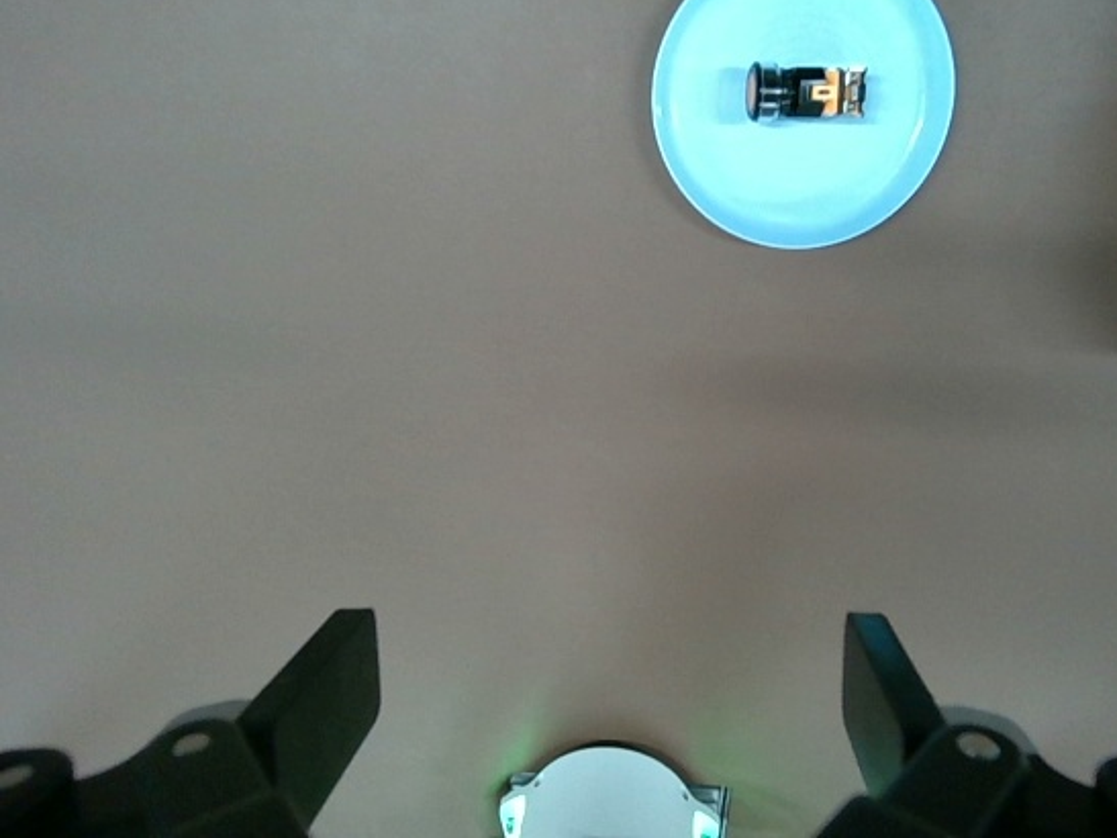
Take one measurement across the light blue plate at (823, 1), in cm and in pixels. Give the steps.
Real span ≈ 18.7 cm
Edges: (652, 91), (954, 91)
Span in the image = 954 - 652 = 302 px
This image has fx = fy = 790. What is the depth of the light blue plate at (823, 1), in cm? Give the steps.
Distance from the camera = focal length * real span / span in the image = 790 * 18.7 / 302 = 48.9 cm
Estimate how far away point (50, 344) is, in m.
0.574
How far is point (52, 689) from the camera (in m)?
0.670
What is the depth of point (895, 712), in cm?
11.7
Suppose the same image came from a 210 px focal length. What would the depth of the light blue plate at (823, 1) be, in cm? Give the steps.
Distance from the camera = focal length * real span / span in the image = 210 * 18.7 / 302 = 13.0 cm
